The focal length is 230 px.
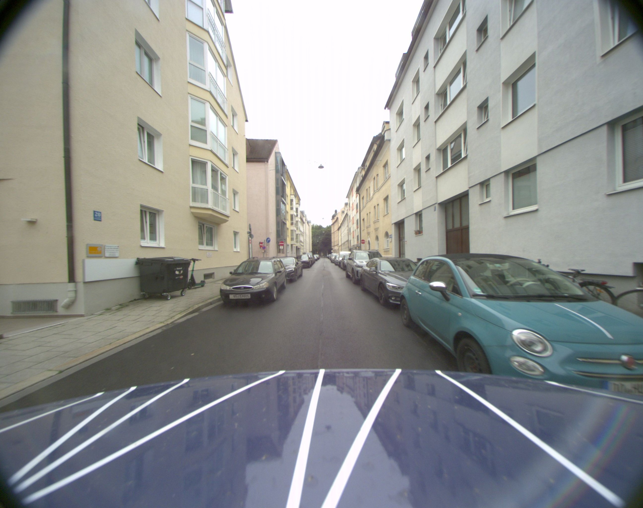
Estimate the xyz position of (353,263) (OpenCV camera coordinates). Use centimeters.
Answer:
(166, 39, 1213)

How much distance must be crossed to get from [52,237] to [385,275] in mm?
9309

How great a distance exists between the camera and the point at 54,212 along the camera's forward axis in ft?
17.6

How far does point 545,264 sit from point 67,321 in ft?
38.9

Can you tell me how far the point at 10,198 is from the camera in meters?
5.28

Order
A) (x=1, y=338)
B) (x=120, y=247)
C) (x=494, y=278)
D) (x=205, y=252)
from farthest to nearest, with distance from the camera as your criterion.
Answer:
(x=205, y=252), (x=120, y=247), (x=1, y=338), (x=494, y=278)

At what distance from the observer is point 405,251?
17.0 metres

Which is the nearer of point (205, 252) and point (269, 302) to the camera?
point (269, 302)

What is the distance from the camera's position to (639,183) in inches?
167

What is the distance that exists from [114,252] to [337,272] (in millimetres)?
14572

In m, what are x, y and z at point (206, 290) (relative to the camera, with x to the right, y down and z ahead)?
(-5.12, 1.50, 9.97)

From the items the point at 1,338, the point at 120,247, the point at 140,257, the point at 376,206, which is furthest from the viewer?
the point at 376,206

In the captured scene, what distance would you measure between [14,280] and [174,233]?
4140mm

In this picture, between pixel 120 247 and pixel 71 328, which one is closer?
pixel 71 328

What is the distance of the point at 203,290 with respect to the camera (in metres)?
9.85

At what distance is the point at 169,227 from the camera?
863 centimetres

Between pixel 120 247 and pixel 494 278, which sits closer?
pixel 494 278

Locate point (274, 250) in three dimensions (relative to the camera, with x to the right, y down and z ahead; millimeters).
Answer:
(-5593, -645, 26360)

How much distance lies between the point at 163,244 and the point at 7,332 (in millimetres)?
4080

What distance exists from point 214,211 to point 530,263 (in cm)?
1206

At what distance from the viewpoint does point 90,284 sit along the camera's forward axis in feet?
18.6

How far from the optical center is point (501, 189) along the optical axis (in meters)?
7.16

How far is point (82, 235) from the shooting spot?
550cm
